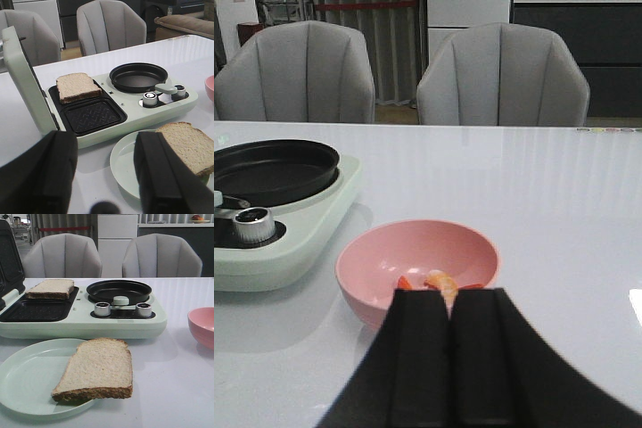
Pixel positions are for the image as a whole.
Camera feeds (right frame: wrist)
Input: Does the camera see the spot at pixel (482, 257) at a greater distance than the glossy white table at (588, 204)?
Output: No.
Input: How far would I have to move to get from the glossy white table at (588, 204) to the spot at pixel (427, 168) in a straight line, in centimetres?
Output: 24.8
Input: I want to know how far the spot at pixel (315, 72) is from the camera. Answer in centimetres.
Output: 131.7
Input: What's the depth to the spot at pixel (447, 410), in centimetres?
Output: 7.3
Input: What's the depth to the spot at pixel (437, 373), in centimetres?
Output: 8.2
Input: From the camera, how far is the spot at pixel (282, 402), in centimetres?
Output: 30.8
